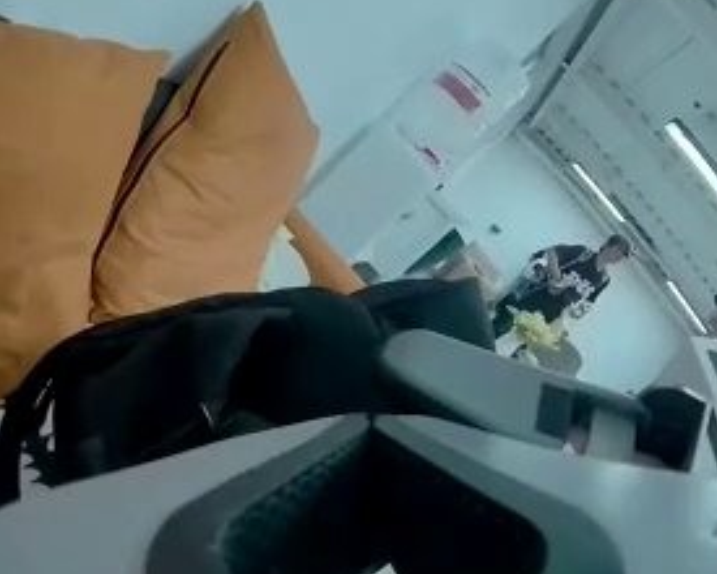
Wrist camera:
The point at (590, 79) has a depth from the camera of 11.0 ft.
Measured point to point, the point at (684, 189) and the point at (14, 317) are 16.2 ft apart.
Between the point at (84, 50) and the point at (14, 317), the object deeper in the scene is the point at (14, 317).
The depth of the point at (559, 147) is 15.8 ft.
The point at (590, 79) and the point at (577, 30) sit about 2.6 ft from each other.
